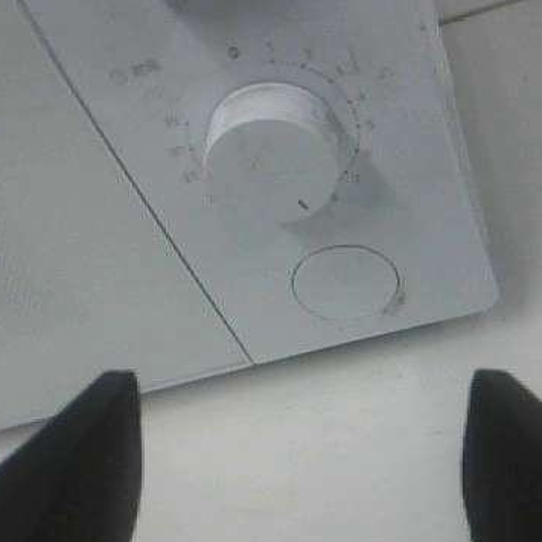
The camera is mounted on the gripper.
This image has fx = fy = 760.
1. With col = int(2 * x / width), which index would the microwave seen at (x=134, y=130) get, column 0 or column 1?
column 0
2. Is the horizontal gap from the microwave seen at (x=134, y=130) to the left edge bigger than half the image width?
no
